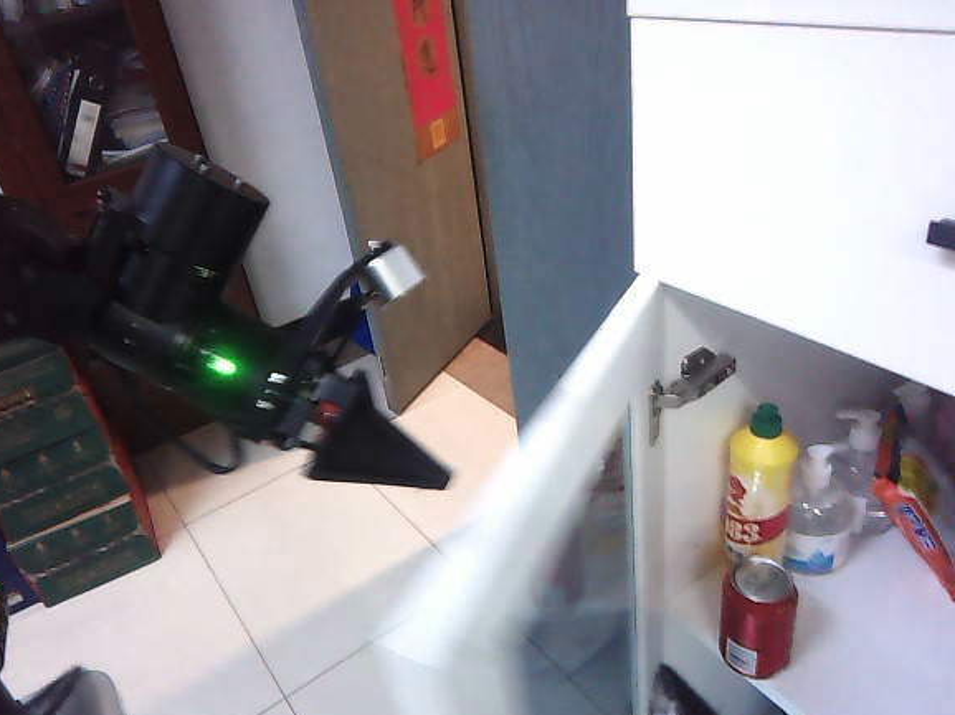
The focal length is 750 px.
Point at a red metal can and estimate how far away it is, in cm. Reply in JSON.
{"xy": [759, 606], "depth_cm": 68.5}
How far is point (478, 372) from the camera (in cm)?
219.6
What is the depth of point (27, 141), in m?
1.688
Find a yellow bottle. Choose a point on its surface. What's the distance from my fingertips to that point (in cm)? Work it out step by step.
Where the fingertips would meet: pixel (365, 686), depth ≈ 9.6 cm
Yellow bottle: pixel (762, 449), depth ≈ 71.6 cm
Forward = object depth - fingertip depth = 71.6 - 9.6 = 62.0 cm
Right of the fingertips ≈ 31.9 cm
Down from the fingertips ≈ 1.6 cm
Straight-line distance = √(forward² + right² + down²) = √(62.0² + 31.9² + 1.6²) = 69.7 cm
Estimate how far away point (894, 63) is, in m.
0.366
